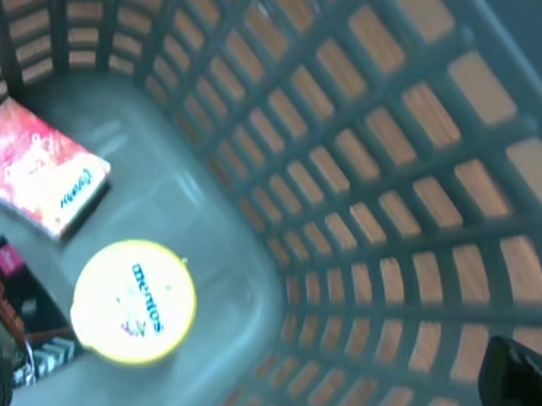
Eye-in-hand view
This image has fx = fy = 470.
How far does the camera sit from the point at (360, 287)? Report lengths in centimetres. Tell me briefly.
The camera sees the point at (360, 287) at a depth of 25.9 centimetres.
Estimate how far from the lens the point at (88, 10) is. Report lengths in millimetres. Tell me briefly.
Relative to the camera, the point at (88, 10) sits at a depth of 250 millimetres.
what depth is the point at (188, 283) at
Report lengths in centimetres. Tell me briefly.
The range from the camera to the point at (188, 283) is 22.2 centimetres.
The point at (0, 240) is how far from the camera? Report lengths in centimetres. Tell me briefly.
The estimated depth of the point at (0, 240) from the camera is 26.1 centimetres.
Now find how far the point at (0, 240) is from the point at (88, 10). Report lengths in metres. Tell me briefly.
The distance separating the point at (88, 10) and the point at (0, 240) is roughly 0.138 metres.
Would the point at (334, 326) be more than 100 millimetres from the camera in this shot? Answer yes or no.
Yes
